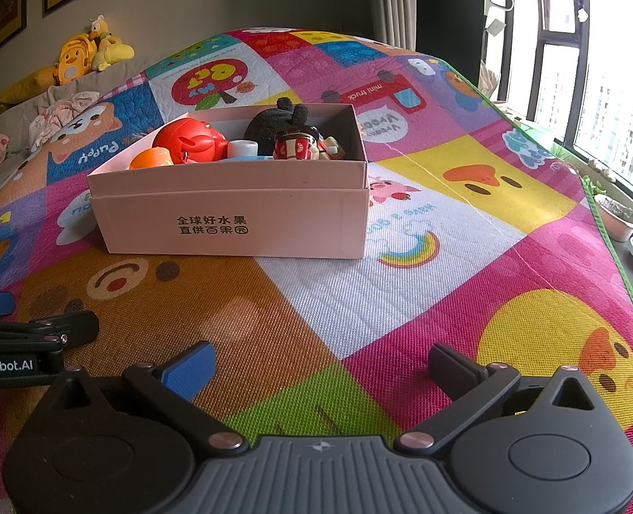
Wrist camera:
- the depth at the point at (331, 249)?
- 21.1 cm.
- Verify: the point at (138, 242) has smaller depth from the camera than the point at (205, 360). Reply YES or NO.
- NO.
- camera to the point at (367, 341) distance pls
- 16.1 cm.
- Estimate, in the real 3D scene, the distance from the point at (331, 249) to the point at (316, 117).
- 17.3 cm.
